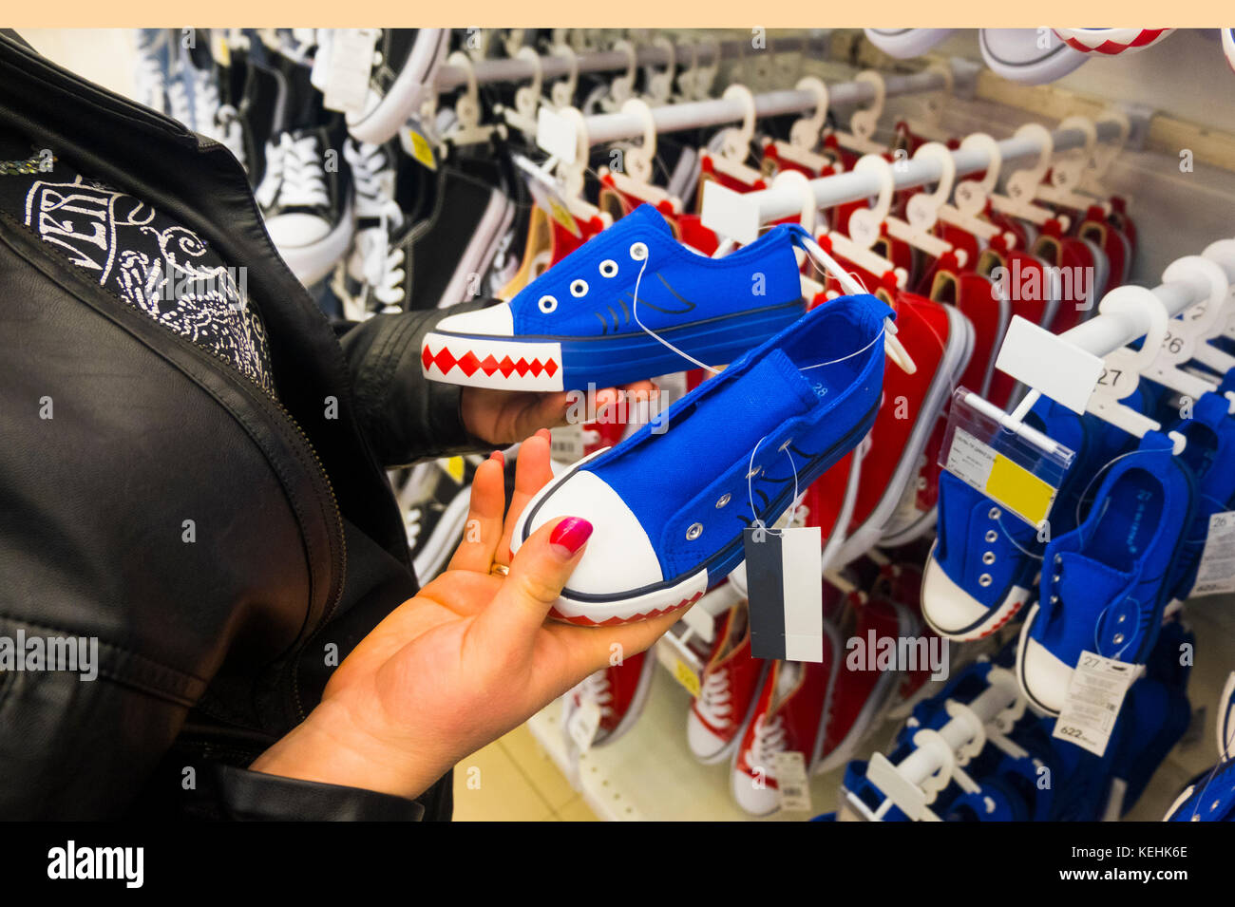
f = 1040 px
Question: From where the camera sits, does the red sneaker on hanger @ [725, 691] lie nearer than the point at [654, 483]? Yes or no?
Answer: No.

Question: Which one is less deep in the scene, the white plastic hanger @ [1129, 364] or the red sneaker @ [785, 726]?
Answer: white plastic hanger

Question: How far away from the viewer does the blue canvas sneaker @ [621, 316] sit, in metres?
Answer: 0.550

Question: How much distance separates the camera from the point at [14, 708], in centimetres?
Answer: 32.5

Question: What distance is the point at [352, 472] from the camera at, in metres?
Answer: 0.485

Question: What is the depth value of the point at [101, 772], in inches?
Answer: 13.2

